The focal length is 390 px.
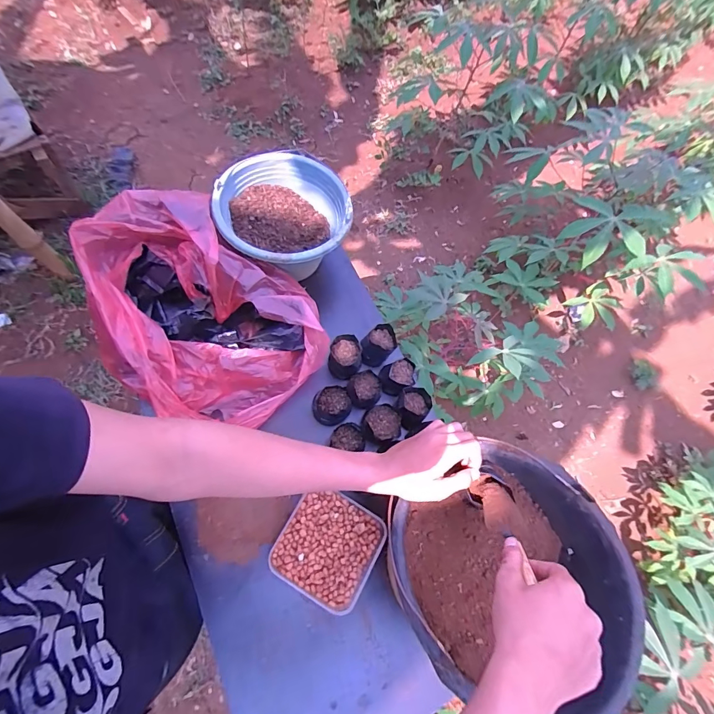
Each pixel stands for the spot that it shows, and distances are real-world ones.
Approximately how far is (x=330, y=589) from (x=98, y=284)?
0.605 m

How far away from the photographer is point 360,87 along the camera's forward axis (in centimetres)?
228.4

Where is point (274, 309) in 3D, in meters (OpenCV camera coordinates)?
(-0.144, -0.084, 0.669)

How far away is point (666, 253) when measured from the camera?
1317 mm

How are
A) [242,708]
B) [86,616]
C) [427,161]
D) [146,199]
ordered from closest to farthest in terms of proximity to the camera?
1. [86,616]
2. [242,708]
3. [146,199]
4. [427,161]

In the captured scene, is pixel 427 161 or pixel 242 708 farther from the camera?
pixel 427 161

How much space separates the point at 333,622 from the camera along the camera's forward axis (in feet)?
2.055

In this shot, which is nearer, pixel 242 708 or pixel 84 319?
pixel 242 708

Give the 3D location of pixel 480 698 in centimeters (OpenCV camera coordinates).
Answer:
(9.3, 25.9, 30.5)

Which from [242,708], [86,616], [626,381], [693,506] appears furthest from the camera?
[626,381]

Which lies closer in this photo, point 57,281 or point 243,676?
point 243,676

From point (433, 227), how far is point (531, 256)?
729mm

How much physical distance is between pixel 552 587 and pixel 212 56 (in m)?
2.651

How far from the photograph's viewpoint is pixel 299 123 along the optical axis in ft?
6.690

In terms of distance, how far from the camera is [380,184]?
2006mm

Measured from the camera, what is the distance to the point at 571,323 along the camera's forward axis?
6.057 feet

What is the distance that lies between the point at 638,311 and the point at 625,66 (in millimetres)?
1278

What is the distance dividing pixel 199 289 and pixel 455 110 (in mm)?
2154

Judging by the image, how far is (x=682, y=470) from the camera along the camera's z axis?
155.9cm

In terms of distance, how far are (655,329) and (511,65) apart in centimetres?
169.1

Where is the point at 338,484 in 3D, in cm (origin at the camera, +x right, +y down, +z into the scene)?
(-2.1, 14.1, 43.8)

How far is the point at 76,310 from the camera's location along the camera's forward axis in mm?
1465

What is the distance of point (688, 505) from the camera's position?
1.273m
